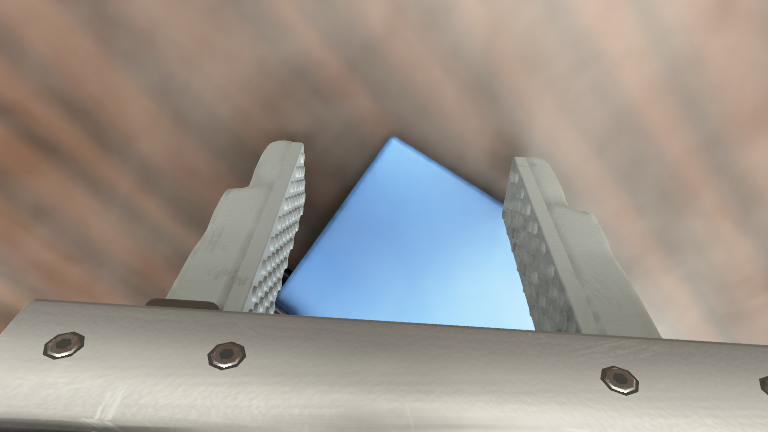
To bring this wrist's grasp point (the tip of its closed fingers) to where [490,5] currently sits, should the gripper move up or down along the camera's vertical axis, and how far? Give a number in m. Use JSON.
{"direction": "up", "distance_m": 0.046}

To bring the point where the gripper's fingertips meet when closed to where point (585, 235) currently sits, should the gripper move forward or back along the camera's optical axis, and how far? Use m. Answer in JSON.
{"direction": "back", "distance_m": 0.040}

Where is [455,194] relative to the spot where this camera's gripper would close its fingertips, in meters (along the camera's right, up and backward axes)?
(0.016, -0.004, -0.012)

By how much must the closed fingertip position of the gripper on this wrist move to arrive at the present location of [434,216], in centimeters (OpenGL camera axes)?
(1.0, -1.1, -1.7)

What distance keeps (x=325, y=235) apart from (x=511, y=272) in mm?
65

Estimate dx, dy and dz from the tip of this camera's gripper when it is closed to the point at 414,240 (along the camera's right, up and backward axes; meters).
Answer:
(0.004, -0.019, -0.021)

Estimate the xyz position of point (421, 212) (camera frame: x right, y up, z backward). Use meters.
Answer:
(0.012, 0.001, -0.179)

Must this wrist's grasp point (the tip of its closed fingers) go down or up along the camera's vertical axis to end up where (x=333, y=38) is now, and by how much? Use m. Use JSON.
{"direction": "up", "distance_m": 0.039}

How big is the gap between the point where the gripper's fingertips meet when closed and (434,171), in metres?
0.013

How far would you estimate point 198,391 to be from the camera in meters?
0.066

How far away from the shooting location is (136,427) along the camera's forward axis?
2.46 inches

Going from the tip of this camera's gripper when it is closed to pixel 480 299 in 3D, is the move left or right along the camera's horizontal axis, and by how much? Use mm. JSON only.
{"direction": "right", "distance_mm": 28}

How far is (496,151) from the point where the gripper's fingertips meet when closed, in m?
0.031

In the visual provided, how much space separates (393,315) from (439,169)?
0.060 m

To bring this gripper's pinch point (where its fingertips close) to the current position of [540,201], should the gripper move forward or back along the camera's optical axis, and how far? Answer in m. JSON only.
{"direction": "back", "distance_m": 0.027}

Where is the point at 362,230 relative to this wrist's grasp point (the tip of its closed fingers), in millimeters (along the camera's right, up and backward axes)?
(-14, -16, -19)

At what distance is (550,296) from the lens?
0.114 meters

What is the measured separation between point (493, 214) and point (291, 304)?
7.8 centimetres

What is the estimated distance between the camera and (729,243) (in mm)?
189

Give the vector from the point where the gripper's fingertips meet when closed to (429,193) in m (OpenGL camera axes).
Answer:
(0.008, -0.004, -0.012)
